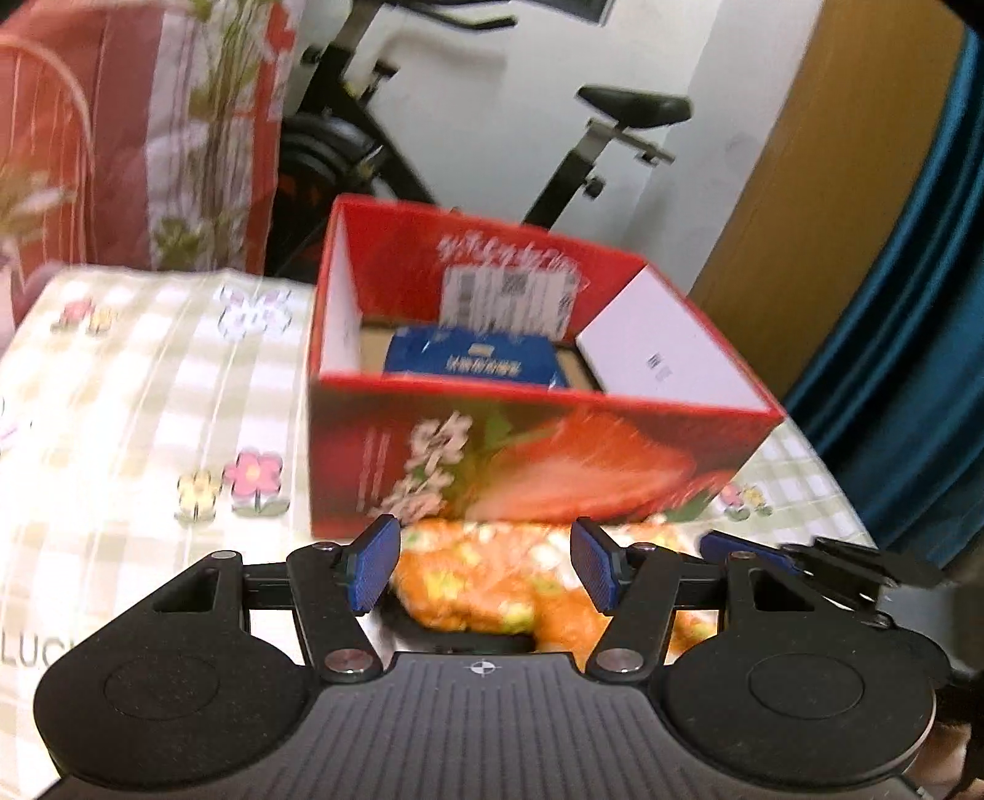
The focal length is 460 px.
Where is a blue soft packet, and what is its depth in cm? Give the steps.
Pixel: (474, 360)
Opposite edges: (387, 347), (559, 362)
Size in the image = sqrt((559 - 387)^2 + (362 - 347)^2) = 173 px
True size ≈ 14.6 cm
Depth = focal length * true size / size in the image = 460 * 14.6 / 173 = 38.8 cm
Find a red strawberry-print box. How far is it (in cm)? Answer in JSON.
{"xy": [529, 450], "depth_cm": 23.5}
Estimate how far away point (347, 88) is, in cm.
77.3
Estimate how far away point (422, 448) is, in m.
0.218
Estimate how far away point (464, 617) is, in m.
0.196
